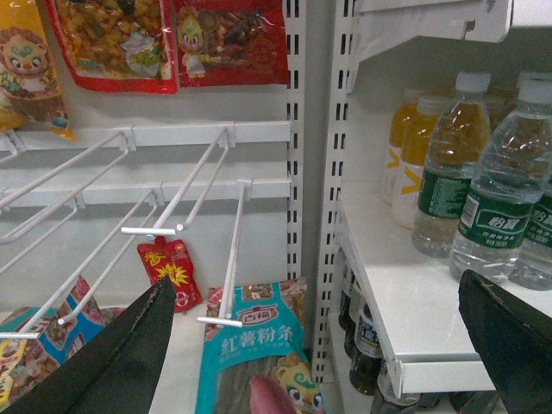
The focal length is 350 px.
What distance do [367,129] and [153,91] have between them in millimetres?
322

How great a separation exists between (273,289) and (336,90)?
0.384 meters

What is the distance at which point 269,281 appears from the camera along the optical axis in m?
0.702

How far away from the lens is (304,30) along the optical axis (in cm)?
48.8

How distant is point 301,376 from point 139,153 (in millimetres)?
419

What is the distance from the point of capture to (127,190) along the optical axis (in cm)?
54.5

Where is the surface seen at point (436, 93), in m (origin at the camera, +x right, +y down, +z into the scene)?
(0.195, -0.154, 0.441)

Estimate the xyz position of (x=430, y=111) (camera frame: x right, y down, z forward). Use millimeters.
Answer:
(182, -127, 428)

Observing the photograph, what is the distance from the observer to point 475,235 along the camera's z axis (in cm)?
36.2

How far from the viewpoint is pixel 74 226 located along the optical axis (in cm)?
60.6

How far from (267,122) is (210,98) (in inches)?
3.53

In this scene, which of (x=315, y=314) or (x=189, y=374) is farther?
(x=315, y=314)

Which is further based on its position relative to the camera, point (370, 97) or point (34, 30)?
point (370, 97)

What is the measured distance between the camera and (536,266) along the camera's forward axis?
37.8 cm

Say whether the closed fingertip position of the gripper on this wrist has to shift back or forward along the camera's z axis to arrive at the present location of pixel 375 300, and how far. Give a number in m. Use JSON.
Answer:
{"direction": "forward", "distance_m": 0.282}

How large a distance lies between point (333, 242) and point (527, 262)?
33.4 cm

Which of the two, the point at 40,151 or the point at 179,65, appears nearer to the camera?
the point at 179,65

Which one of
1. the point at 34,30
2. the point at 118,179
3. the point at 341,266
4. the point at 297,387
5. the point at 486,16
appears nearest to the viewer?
the point at 486,16

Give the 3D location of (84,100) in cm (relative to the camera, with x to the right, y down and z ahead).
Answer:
(-28.6, -16.5, 50.0)

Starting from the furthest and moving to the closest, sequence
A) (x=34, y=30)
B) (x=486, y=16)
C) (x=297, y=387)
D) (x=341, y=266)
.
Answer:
(x=341, y=266) > (x=297, y=387) > (x=34, y=30) > (x=486, y=16)

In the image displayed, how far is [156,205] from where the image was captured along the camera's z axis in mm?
553

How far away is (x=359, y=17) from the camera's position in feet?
1.526

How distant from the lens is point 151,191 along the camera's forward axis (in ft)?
1.784

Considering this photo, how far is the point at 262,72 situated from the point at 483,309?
421 mm

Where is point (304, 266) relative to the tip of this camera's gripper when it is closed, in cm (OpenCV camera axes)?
(3.3, 8.2, 60.9)

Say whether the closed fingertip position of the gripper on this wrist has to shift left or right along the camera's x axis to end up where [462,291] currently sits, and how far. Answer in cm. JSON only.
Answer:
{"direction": "right", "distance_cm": 4.3}

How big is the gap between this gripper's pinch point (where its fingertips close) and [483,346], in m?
0.046
